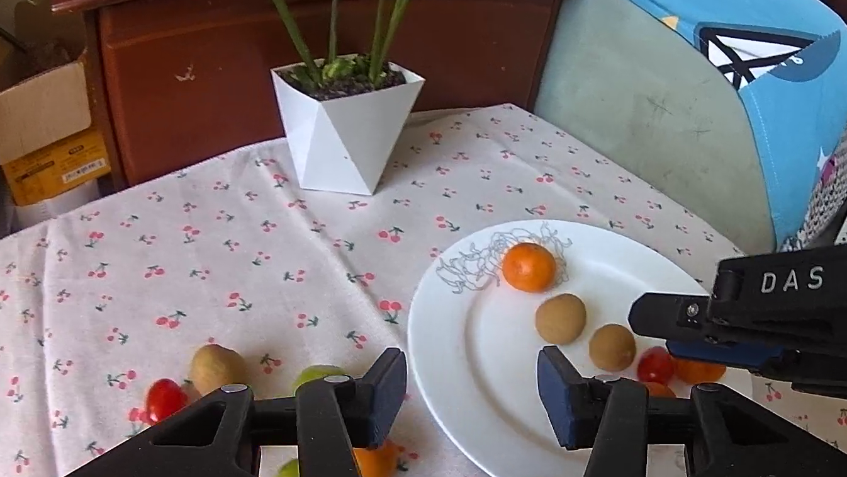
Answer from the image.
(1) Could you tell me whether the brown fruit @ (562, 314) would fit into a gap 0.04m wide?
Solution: Yes
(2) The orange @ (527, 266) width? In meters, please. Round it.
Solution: Around 0.03m across.
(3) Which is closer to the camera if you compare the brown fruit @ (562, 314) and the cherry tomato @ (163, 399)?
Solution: The cherry tomato, by the look of it.
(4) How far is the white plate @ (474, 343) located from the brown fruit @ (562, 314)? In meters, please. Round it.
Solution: 0.05m or so.
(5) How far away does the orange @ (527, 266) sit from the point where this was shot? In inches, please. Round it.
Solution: Estimated at 11in.
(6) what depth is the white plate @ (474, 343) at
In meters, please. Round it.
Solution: Approximately 0.25m.
